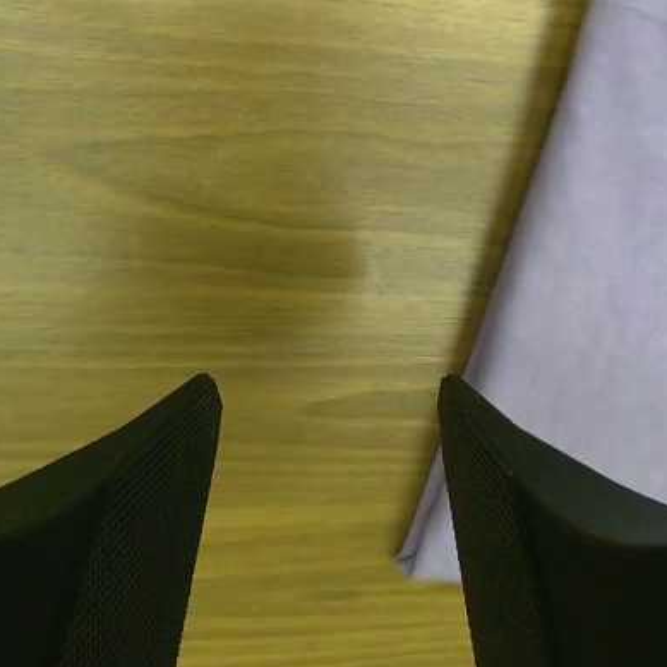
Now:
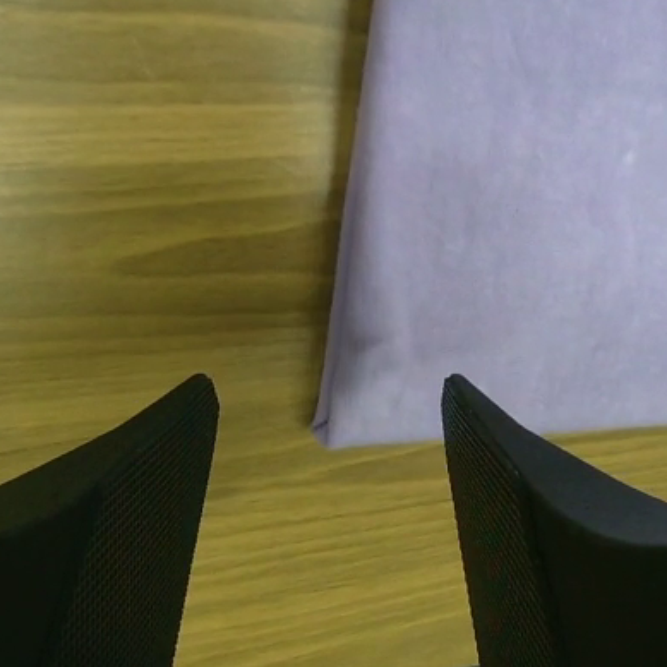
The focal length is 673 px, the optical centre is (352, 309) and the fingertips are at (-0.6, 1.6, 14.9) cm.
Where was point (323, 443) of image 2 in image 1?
[407, 574]
